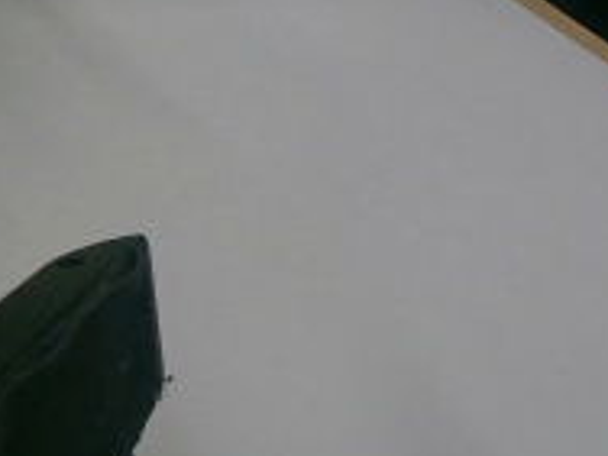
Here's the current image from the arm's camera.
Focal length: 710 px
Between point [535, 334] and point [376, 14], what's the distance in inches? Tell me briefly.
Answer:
distance from point [535, 334] to point [376, 14] is roughly 9.7 inches
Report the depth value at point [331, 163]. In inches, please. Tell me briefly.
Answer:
In this image, the depth of point [331, 163] is roughly 11.5 inches.
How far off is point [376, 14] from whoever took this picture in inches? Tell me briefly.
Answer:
From the lens, point [376, 14] is about 16.5 inches away.
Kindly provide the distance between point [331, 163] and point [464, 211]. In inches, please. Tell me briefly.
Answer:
The segment joining point [331, 163] and point [464, 211] has a length of 2.3 inches.
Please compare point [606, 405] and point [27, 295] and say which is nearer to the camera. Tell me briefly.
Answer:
Between point [606, 405] and point [27, 295], the one that comes first in depth is point [27, 295].
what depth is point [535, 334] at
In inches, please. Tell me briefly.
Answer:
Relative to the camera, point [535, 334] sits at a depth of 9.6 inches.
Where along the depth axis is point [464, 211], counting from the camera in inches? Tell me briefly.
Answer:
In camera coordinates, point [464, 211] has a depth of 11.4 inches.
